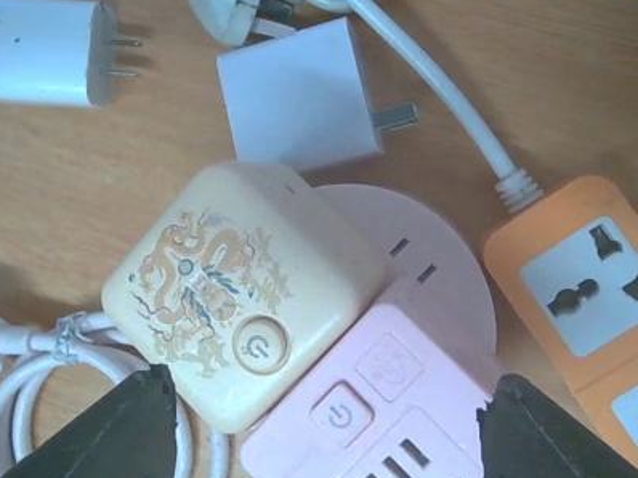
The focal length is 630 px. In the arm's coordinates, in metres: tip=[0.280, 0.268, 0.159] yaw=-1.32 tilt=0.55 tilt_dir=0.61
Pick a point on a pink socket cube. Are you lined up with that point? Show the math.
Pink socket cube: at (387, 462)
Going straight down, the gripper lands at: (383, 338)
Error right in the image ≈ 0.001 m
Error up in the image ≈ -0.030 m
Image right, in the arm's axes = (cos(yaw), sin(yaw)) = (cos(-1.32), sin(-1.32)) = (0.248, -0.969)
Image up, in the arm's axes = (-sin(yaw), cos(yaw)) = (0.969, 0.248)
Move = error right × image right + error up × image up = 0.001 × (0.248, -0.969) + (-0.030) × (0.969, 0.248) = (-0.029, -0.008) m
Target = tip + move = (0.280, 0.268) + (-0.029, -0.008) = (0.251, 0.260) m
Length of the move = √((-0.029)² + (-0.008)²) = 0.030 m
Lined up (within 0.02 m)? 0.030 ≥ 0.02, so no
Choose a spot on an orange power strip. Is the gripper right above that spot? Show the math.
Orange power strip: at (619, 318)
Going straight down, the gripper lands at: (383, 338)
Error right in the image ≈ 0.067 m
Error up in the image ≈ -0.002 m
Image right, in the arm's axes = (cos(yaw), sin(yaw)) = (cos(-1.32), sin(-1.32)) = (0.248, -0.969)
Image up, in the arm's axes = (-sin(yaw), cos(yaw)) = (0.969, 0.248)
Move = error right × image right + error up × image up = 0.067 × (0.248, -0.969) + (-0.002) × (0.969, 0.248) = (0.015, -0.065) m
Target = tip + move = (0.280, 0.268) + (0.015, -0.065) = (0.295, 0.203) m
Length of the move = √(0.015² + (-0.065)²) = 0.067 m
Lined up (within 0.02 m)? 0.067 ≥ 0.02, so no
